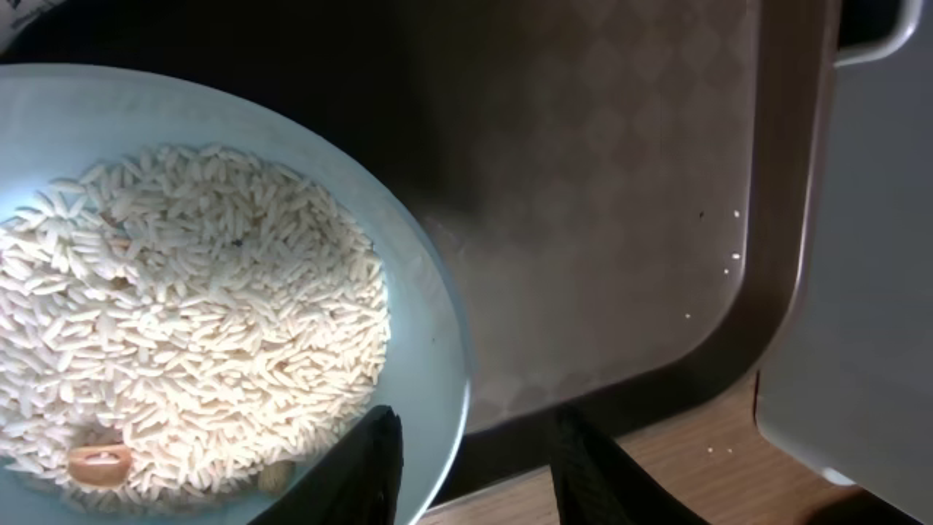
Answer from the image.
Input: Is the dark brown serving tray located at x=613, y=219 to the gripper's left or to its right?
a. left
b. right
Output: b
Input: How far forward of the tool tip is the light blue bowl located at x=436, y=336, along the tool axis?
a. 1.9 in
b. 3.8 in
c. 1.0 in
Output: c
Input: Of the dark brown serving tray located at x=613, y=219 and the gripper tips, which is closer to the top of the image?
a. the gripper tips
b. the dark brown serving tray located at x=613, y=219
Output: b
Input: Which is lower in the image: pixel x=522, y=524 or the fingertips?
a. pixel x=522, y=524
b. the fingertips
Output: a
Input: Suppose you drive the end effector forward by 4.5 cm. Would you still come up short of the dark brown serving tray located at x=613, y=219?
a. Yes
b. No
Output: a
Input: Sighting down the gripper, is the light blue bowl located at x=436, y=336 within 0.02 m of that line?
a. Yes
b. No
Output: a
